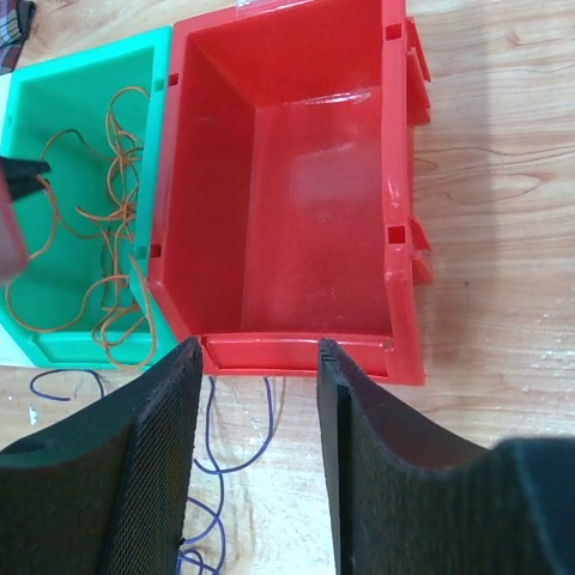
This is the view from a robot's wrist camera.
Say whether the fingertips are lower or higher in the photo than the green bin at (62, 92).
The fingertips are lower in the photo.

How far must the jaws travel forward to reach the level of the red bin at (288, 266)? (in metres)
0.120 metres more.

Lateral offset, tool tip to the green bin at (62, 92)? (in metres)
My estimate is 0.129 metres to the left.

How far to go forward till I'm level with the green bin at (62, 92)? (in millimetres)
Around 211 millimetres forward.

